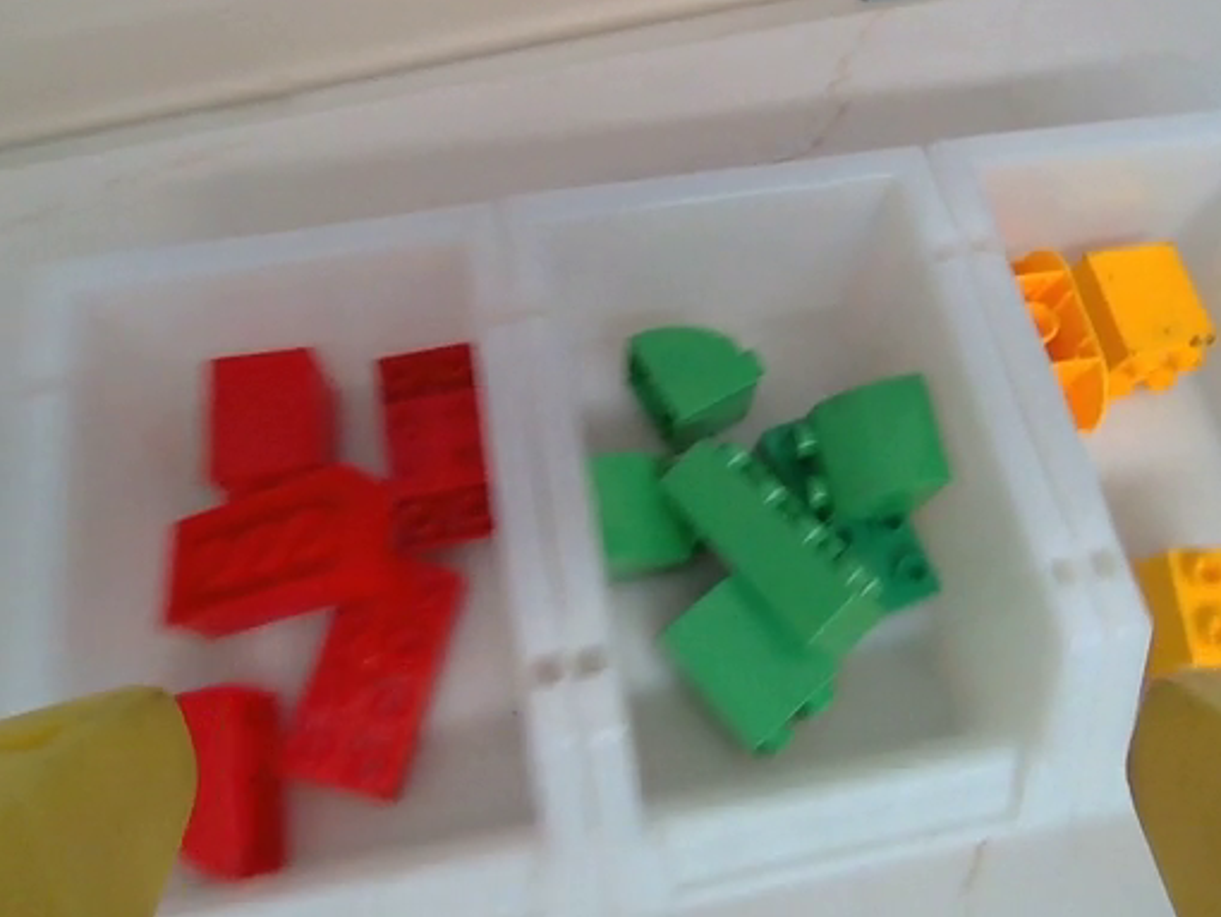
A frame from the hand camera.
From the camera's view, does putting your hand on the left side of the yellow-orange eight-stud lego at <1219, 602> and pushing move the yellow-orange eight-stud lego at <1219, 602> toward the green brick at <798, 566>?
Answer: no
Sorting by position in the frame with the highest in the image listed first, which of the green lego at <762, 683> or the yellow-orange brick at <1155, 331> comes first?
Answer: the yellow-orange brick
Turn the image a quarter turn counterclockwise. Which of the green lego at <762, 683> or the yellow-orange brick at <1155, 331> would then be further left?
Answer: the yellow-orange brick
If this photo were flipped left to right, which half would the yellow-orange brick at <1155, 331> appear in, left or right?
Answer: left
